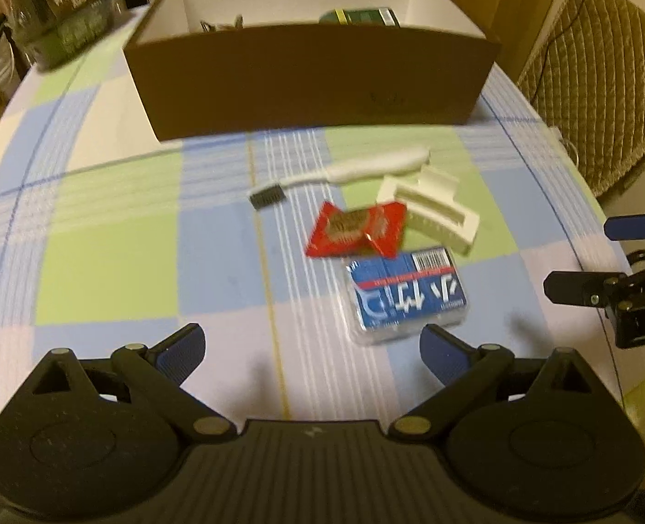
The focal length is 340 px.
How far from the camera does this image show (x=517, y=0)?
59.9cm

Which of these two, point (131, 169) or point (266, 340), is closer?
point (266, 340)

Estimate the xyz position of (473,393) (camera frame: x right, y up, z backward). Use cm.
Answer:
(3.7, -3.3, -7.4)

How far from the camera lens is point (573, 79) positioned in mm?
597

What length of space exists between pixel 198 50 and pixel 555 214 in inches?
15.27

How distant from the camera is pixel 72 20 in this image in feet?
1.113

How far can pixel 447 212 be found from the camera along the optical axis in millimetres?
273

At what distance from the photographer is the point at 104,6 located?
0.380 meters

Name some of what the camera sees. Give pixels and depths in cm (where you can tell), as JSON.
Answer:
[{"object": "brown cardboard box", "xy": [310, 80], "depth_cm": 28.0}, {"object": "red snack wrapper", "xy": [354, 230], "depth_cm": 25.0}, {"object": "cream hair clip", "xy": [430, 209], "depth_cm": 28.0}, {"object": "green packet", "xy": [361, 17]}, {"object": "white brush", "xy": [356, 171], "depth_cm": 30.1}, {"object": "blue card pack", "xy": [407, 299], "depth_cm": 22.5}]

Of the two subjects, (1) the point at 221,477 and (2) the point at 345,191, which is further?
(2) the point at 345,191

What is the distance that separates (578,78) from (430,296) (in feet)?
2.692

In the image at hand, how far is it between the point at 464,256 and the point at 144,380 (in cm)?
27.0

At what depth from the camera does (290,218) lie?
289 millimetres

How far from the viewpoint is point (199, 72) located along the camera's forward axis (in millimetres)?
250

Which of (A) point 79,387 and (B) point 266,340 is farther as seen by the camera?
(B) point 266,340

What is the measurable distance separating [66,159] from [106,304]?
0.672 feet

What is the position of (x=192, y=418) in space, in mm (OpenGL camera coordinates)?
(-28, -34, -65)

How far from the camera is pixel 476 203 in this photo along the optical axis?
0.308m
